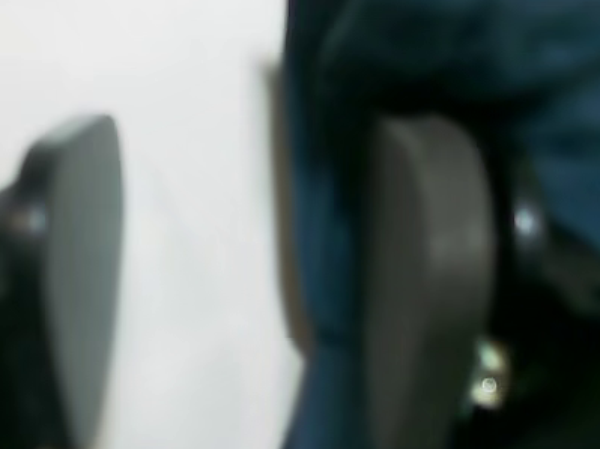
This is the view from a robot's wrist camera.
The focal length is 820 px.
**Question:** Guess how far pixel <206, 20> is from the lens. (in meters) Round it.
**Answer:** I'd say 0.13 m.

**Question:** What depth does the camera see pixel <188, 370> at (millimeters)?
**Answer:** It's roughly 135 mm from the lens.

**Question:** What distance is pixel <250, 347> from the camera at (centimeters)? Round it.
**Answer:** Its depth is about 14 cm.

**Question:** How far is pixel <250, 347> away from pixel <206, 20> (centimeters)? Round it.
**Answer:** About 5 cm, straight-line.

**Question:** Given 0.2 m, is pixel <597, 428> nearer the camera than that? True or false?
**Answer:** true

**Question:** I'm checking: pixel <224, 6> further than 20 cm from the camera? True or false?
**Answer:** false

